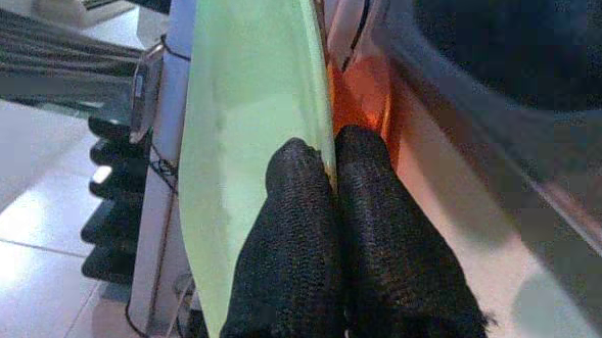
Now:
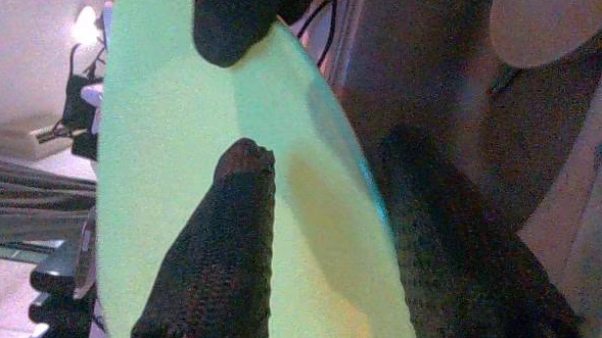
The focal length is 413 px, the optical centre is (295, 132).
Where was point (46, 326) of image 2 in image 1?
[108, 168]
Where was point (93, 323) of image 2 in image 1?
[149, 167]
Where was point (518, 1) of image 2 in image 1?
out of view
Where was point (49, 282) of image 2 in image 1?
[107, 129]
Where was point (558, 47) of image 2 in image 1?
out of view
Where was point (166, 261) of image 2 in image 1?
on the gripper
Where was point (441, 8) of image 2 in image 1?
out of view
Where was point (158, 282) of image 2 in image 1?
on the gripper
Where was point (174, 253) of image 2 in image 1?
on the gripper
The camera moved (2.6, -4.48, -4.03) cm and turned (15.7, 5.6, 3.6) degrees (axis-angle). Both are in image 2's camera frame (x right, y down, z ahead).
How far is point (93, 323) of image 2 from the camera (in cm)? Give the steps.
In image 1: (149, 167)
Lens distortion: small
Without the rotation = (149, 167) rotated by (-15.7, -5.6, -3.6) degrees = (96, 303)
Parallax in y = 303 − 323 = -20 px
Pixels from centre = 303 − 132 = 171 px
Depth = (focal length × move down − pixels from centre × move ahead) / parallax = (413 × (-4.48) − 171 × (-4.03)) / (-20) = (-1850.24 − (-689.13)) / (-20) = -1161.11 / (-20) = 58.1 cm
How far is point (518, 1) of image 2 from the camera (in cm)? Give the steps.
In image 1: out of view, so can't triangulate
Depth ≈ 39.7 cm
